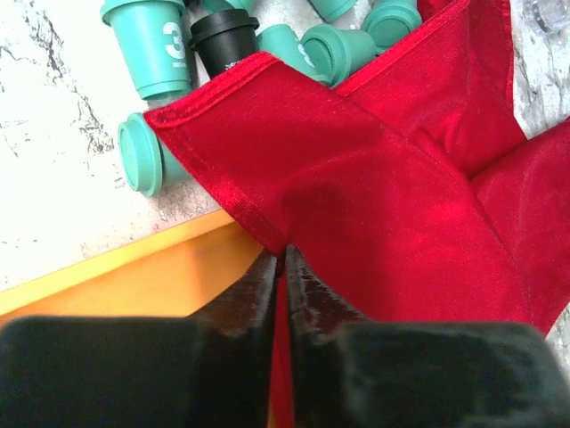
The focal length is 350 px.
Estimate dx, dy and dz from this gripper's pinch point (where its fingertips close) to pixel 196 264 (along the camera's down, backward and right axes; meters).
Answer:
(0.005, -0.021, -0.038)

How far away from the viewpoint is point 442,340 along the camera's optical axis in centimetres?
3.2

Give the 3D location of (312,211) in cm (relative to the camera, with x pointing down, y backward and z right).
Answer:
(-0.2, -14.9, 1.1)

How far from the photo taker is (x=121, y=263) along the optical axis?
0.375ft

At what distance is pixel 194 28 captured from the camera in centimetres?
16.3

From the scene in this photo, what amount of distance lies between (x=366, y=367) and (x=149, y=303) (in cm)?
15.1

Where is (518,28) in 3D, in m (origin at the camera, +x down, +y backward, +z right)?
(-0.172, -0.318, 0.213)

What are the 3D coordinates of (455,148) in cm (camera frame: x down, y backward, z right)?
(-4.7, -24.4, 11.8)

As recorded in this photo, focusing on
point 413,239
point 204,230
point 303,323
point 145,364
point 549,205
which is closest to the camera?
point 145,364

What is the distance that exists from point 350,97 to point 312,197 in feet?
0.219

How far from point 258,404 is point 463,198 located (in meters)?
0.161

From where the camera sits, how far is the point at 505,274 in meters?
0.184

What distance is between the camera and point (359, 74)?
184 millimetres

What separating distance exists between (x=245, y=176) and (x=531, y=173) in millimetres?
244

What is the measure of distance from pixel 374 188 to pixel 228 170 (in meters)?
0.069

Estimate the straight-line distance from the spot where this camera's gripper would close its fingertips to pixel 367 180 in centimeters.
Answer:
5.6

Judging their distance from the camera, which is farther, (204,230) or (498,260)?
(498,260)

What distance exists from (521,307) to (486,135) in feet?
0.462

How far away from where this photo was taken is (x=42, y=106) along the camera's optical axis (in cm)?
15.3

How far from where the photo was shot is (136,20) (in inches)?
5.71

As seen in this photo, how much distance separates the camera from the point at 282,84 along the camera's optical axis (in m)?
0.146

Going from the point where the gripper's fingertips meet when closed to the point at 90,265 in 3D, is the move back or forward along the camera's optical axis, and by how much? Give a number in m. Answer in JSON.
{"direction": "back", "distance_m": 0.038}

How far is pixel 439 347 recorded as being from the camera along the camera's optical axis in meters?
0.032

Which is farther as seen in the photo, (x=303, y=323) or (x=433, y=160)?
(x=433, y=160)

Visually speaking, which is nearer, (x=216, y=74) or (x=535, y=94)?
(x=216, y=74)

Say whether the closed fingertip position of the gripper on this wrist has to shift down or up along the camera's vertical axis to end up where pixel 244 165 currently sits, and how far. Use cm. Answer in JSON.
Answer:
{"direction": "up", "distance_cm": 3.8}

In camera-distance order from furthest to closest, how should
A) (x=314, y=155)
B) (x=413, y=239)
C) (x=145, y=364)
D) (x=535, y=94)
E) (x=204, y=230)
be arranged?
1. (x=535, y=94)
2. (x=413, y=239)
3. (x=314, y=155)
4. (x=204, y=230)
5. (x=145, y=364)
